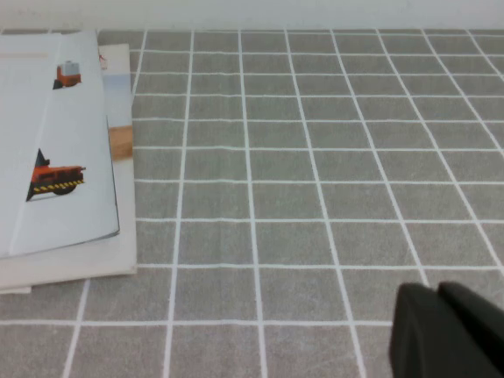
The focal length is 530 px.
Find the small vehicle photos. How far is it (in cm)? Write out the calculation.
Position in the image: (58, 177)
Edge pixels: (33, 175), (75, 186)
Span in pixels = sqrt((75 - 33)^2 + (186 - 175)^2) = 43 px
Physical span ≈ 3.2 cm
Depth = focal length * physical span / span in pixels = 530 * 3.2 / 43 = 39.4 cm
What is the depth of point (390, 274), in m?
0.323
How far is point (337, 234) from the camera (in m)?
0.346
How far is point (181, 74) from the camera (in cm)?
49.7
